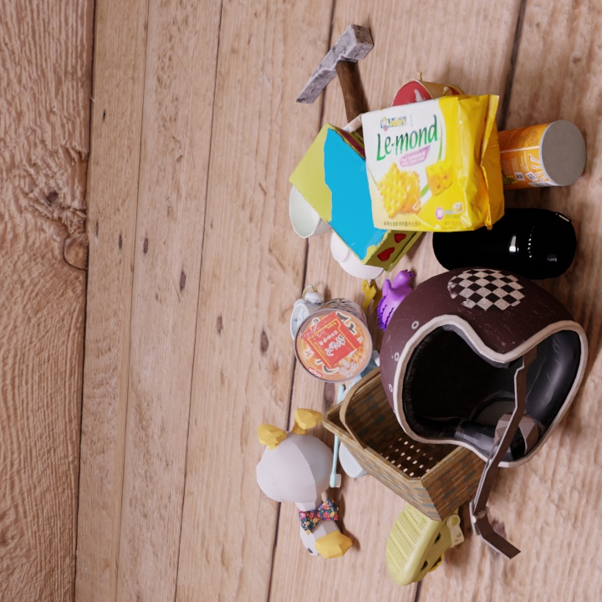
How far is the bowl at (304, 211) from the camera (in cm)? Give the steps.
Opposite edges: (291, 188), (329, 230)
Real size across the view: about 10.2 cm
Size in pixels = sqrt((329 - 291)^2 + (230 - 188)^2) = 57 px
Focal length: about 770 px
Distance = focal length * real size / size in pixels = 770 * 10.2 / 57 = 137.8 cm
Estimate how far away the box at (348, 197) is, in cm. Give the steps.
Opposite edges: (308, 147), (416, 242)
Real size across the view: about 22.1 cm
Size in pixels = sqrt((416 - 308)^2 + (242 - 147)^2) = 144 px
Distance = focal length * real size / size in pixels = 770 * 22.1 / 144 = 118.2 cm
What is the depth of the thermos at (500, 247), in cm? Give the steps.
Opposite edges: (432, 243), (577, 243)
Real size across the view: about 18.1 cm
Size in pixels = 577 - 432 = 145 px
Distance = focal length * real size / size in pixels = 770 * 18.1 / 145 = 96.1 cm
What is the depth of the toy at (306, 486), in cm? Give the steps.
Opposite edges: (298, 408), (331, 558)
Real size across the view: about 27.8 cm
Size in pixels = sqrt((331 - 298)^2 + (558 - 408)^2) = 154 px
Distance = focal length * real size / size in pixels = 770 * 27.8 / 154 = 139.0 cm
